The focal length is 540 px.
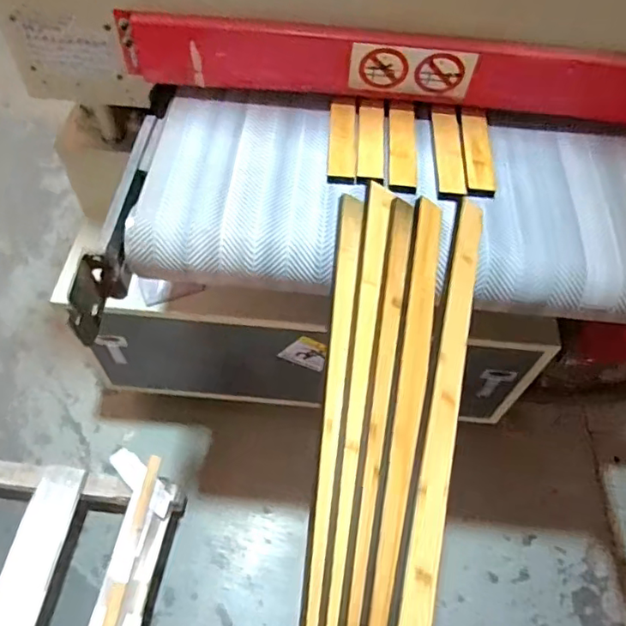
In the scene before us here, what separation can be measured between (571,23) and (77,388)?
145.1 centimetres

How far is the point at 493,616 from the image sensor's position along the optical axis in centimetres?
130.3

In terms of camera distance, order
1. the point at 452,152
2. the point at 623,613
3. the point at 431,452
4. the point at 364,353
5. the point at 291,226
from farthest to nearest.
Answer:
the point at 623,613 > the point at 452,152 > the point at 291,226 > the point at 364,353 > the point at 431,452

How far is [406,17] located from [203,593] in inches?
52.25

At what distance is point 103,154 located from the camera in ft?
3.590

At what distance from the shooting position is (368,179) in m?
0.784

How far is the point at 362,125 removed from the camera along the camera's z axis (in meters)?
0.852

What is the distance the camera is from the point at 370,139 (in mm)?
836

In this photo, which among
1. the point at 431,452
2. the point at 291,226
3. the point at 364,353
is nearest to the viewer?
the point at 431,452

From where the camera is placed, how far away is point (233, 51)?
2.746 feet

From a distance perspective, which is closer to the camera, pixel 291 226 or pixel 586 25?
pixel 291 226

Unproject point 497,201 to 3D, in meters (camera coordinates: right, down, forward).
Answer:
(0.274, -0.166, 0.801)

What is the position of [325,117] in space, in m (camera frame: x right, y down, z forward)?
(0.020, -0.316, 0.873)

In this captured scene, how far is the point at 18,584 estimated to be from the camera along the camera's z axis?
1.194 metres

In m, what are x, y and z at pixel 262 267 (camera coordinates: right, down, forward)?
(-0.069, -0.063, 0.743)

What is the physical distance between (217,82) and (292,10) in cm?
19.9

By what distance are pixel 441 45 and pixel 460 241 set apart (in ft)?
1.052

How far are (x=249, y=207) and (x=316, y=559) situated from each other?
46.9 centimetres

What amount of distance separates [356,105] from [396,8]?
22.5 cm

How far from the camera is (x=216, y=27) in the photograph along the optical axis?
2.656 ft

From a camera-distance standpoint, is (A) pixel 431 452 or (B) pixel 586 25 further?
(B) pixel 586 25

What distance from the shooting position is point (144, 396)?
1.505m

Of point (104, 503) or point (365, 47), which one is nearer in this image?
point (365, 47)
